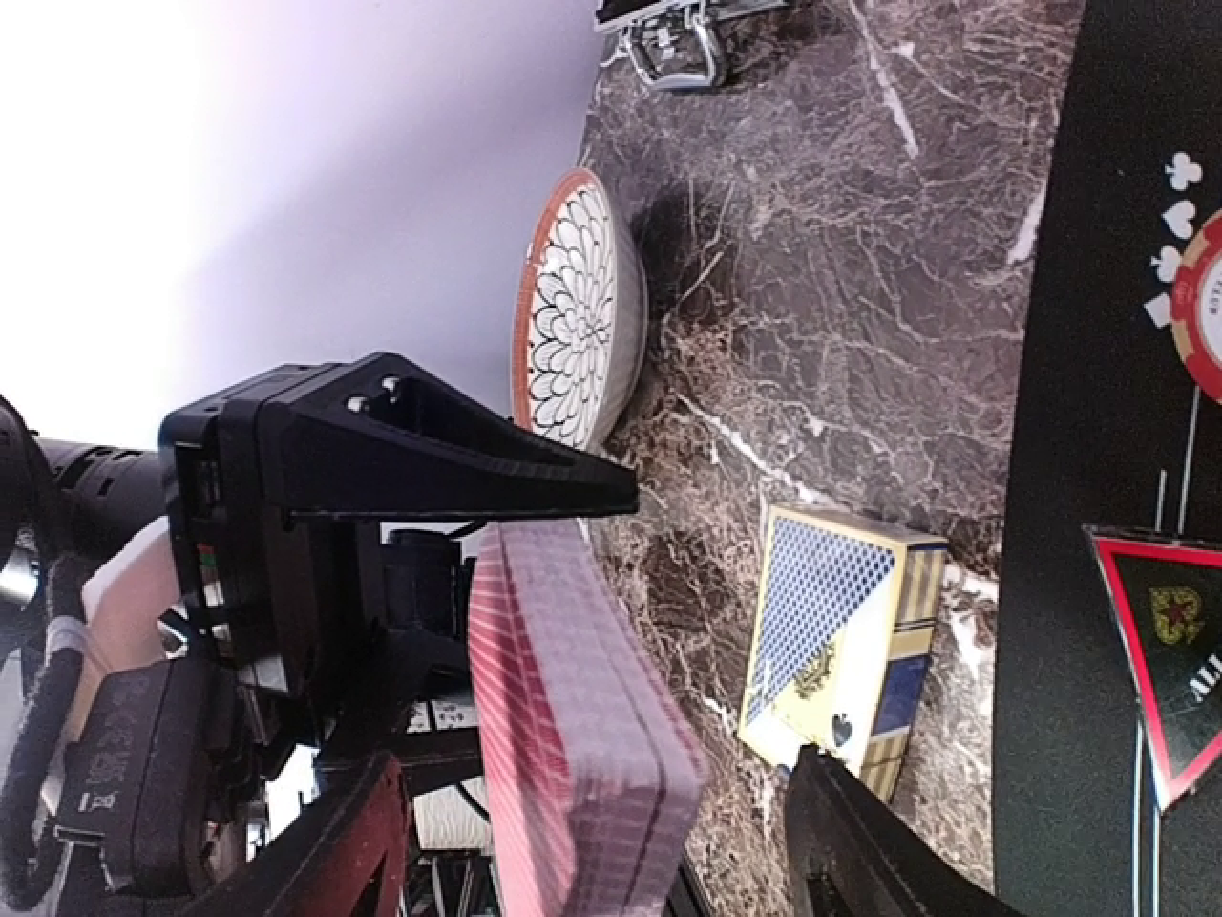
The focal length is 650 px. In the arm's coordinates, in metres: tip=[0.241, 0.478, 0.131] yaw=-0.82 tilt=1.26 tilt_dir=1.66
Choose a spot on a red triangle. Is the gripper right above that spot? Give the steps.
Red triangle: pixel (1121, 553)
Where the gripper would land: (595, 791)
Error right in the image ≈ 0.035 m
Error up in the image ≈ 0.033 m
Image right, in the arm's axes = (cos(yaw), sin(yaw)) = (cos(-0.82), sin(-0.82)) = (0.682, -0.731)
Image up, in the arm's axes = (-sin(yaw), cos(yaw)) = (0.731, 0.682)
Move = error right * image right + error up * image up = 0.035 * (0.682, -0.731) + 0.033 * (0.731, 0.682) = (0.048, -0.003) m
New position = tip + move = (0.241, 0.478) + (0.048, -0.003) = (0.289, 0.475) m
Distance to move = sqrt(0.048^2 + (-0.003)^2) = 0.048 m
Lined up (within 0.02 m)? 0.048 >= 0.02, so no
